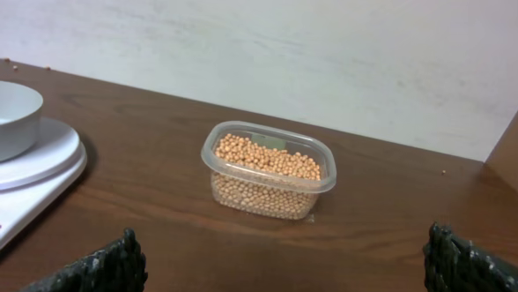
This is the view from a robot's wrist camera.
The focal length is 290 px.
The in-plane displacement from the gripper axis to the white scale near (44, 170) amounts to 23 centimeters left and 6 centimeters down.
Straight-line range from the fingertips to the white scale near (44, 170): 30 centimeters.
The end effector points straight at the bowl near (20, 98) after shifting 27 centimeters left and 0 centimeters up.
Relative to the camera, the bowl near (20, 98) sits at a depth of 30 centimeters.
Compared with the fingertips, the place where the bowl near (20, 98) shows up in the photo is higher.
